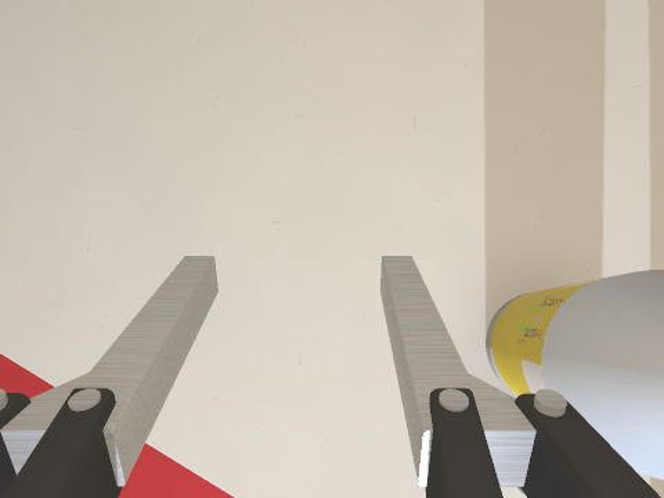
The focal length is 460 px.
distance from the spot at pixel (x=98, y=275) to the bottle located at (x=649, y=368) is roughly 33cm
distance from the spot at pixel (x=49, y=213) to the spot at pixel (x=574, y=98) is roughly 38cm
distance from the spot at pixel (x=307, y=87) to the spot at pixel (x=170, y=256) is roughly 15cm
